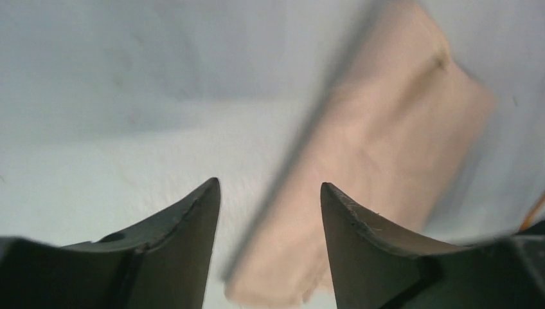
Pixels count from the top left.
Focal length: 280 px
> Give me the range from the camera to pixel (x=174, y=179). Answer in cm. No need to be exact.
19 cm
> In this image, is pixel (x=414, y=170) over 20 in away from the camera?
no
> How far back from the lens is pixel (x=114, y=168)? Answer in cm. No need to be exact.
17 cm
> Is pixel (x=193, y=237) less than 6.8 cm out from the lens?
no
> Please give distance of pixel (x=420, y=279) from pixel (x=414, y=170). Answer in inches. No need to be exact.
10 in
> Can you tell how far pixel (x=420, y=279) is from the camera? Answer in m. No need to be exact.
0.05 m
